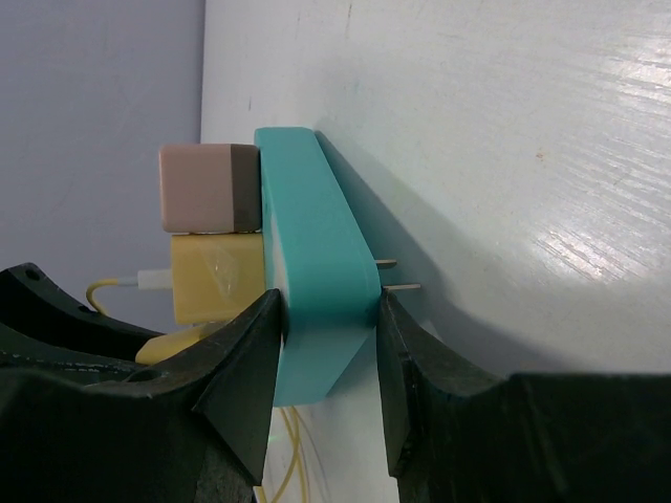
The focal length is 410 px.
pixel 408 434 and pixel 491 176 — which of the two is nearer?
pixel 408 434

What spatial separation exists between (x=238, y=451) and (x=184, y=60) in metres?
0.530

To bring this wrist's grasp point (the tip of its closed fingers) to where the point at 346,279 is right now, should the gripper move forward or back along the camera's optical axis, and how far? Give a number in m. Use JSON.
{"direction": "back", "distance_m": 0.022}

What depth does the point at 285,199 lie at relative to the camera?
15.5cm

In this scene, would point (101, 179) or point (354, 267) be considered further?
point (101, 179)

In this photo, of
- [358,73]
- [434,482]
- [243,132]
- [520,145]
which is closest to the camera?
[434,482]

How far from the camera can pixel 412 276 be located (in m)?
0.153

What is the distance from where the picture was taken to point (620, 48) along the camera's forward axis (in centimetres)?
8.6

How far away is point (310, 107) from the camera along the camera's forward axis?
0.226 metres

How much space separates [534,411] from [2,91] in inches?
23.18

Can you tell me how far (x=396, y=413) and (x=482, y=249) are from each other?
0.060 metres

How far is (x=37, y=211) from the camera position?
506 millimetres

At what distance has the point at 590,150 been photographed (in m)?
0.092

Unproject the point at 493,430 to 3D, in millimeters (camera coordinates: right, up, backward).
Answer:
(14, -17, -38)

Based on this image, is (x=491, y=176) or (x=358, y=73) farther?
(x=358, y=73)

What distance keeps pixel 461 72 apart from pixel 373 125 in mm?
51

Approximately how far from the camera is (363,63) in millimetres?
176

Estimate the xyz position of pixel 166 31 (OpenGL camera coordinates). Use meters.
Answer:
(-0.210, 0.257, -0.481)

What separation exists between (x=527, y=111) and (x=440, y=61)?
41 millimetres

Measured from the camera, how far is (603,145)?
0.090 metres

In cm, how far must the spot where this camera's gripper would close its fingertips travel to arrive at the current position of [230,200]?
7.0

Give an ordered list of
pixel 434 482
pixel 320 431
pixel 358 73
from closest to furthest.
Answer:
1. pixel 434 482
2. pixel 358 73
3. pixel 320 431

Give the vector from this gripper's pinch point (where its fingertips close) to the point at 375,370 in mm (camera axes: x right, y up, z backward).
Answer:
(19, -35, -31)

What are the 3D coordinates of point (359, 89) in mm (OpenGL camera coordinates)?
(7, 70, -180)

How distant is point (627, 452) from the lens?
0.030 metres

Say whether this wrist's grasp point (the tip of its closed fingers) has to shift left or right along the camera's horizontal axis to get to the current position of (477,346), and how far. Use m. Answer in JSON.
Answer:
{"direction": "right", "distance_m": 0.046}

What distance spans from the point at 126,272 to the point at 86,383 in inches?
18.39
